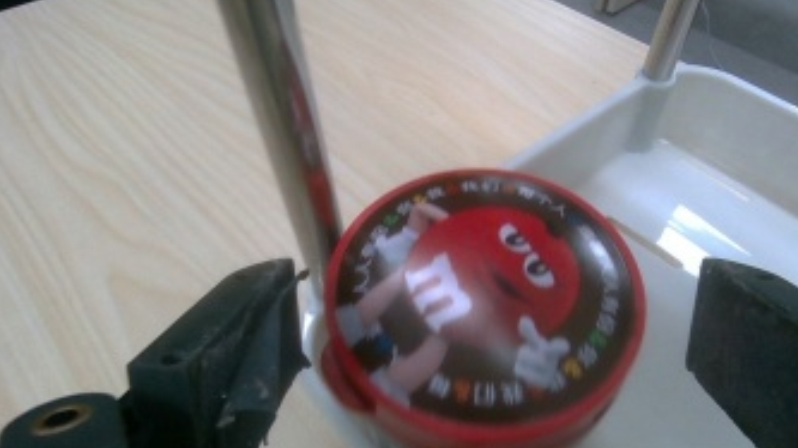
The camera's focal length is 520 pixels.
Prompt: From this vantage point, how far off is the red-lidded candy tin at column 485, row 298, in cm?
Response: 10.3 centimetres.

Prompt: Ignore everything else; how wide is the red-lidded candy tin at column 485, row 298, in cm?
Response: It measures about 6.5 centimetres.

